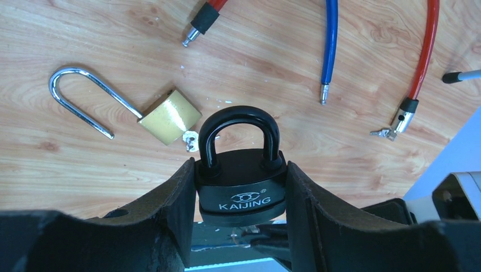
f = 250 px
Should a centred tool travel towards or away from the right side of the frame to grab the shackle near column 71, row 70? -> Away from.
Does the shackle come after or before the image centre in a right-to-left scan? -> After.
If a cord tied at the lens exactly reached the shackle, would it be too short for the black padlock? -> No.
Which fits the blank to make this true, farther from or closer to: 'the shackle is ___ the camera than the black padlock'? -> Farther from.
